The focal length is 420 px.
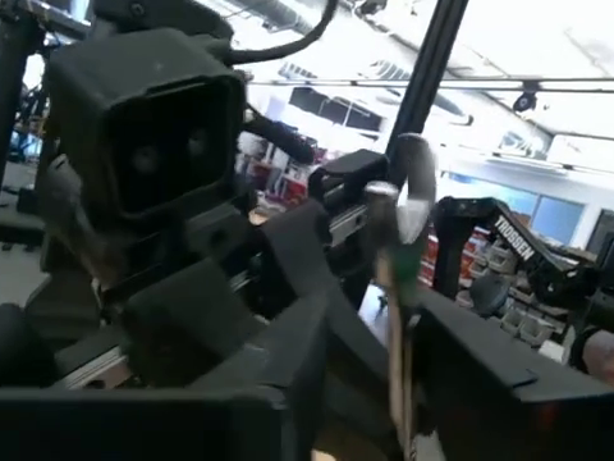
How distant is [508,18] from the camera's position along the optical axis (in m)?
3.691

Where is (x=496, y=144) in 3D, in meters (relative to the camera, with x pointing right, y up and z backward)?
(2.237, 1.016, -4.751)

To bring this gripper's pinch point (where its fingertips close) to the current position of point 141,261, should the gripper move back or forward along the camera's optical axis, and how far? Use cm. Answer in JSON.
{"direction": "forward", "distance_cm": 3.3}

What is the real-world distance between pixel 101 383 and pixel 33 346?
0.023m

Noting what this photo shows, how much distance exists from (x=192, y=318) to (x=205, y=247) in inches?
1.49

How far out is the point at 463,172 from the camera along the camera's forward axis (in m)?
4.868

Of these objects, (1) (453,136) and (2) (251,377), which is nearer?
(2) (251,377)

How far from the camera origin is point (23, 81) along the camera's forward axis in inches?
32.93

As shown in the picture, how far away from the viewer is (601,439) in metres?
0.040

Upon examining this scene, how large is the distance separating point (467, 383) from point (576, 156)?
547.7 centimetres

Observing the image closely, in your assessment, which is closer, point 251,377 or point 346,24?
point 251,377

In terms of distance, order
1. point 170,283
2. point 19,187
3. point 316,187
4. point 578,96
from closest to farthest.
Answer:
1. point 170,283
2. point 316,187
3. point 19,187
4. point 578,96

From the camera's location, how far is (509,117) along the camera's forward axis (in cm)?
468.1

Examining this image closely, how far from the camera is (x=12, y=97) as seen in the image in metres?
0.833

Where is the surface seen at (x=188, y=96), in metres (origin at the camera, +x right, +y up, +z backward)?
(-0.036, 0.041, -0.130)

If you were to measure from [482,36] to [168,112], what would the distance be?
477.2cm

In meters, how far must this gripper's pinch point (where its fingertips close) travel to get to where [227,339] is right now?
0.043

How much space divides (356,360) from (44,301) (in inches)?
17.52

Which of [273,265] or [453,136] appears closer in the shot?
[273,265]

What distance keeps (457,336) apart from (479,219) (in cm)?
74.3

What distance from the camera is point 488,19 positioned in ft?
12.507

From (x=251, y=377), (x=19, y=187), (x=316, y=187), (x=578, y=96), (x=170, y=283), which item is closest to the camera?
(x=251, y=377)

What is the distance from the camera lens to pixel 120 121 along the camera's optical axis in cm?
11.9

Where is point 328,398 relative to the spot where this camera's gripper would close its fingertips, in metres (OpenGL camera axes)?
(-0.010, -0.026, -0.003)

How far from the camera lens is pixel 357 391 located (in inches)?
4.49

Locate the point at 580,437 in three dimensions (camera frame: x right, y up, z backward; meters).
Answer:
(0.030, -0.023, -0.043)

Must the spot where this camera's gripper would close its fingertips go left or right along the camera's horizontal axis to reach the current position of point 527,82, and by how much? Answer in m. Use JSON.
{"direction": "right", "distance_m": 2.391}
